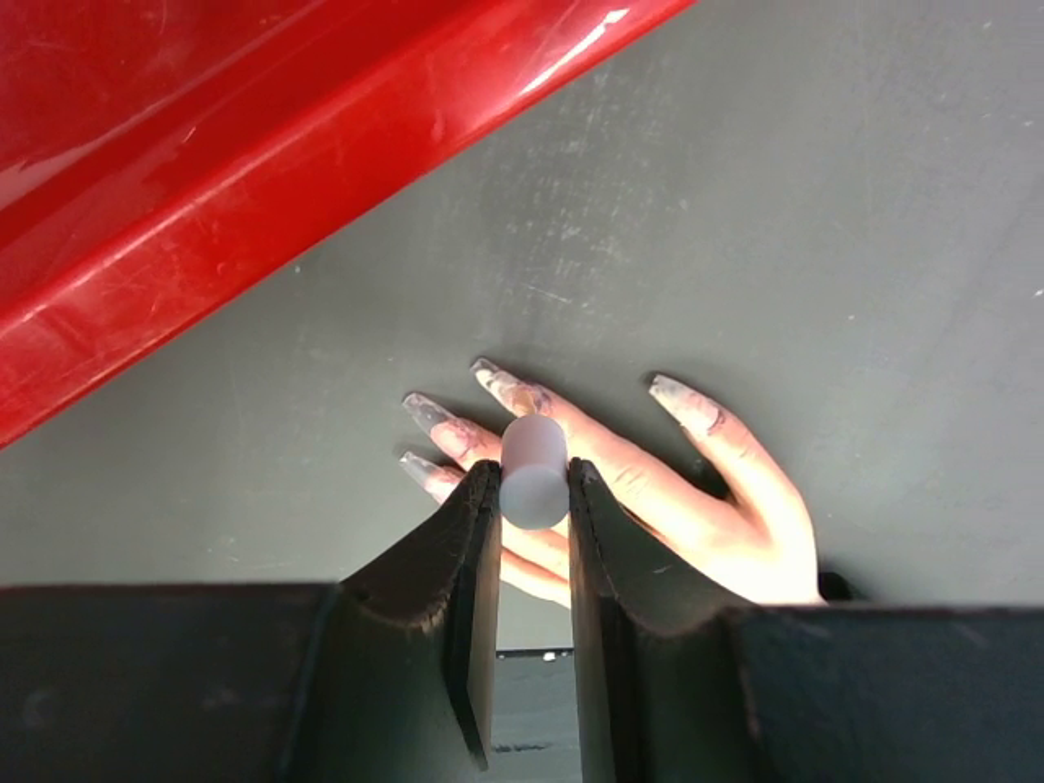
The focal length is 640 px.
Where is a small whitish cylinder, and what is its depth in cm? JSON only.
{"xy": [532, 465], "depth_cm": 13.3}
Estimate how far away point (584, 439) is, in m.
0.189
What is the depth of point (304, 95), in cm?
7.4
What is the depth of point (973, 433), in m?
0.268
